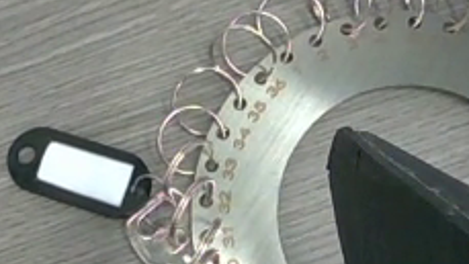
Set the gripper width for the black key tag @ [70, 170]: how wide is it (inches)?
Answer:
0.8 in
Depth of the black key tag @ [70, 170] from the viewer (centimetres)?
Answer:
25.8 cm
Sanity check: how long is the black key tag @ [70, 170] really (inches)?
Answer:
1.9 in
